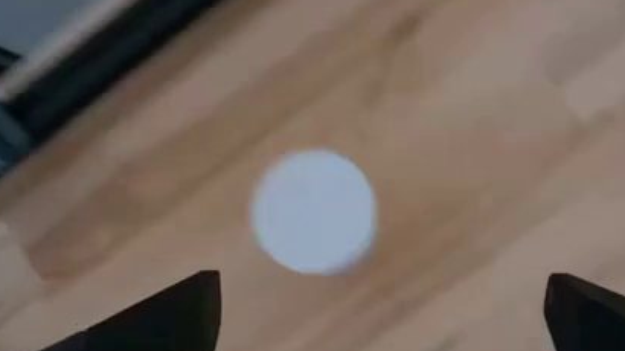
**From this photo, how wide is the white cap?**
Close to 0.045 meters.

**So how far away from us is the white cap in this picture?**
Close to 0.178 meters.

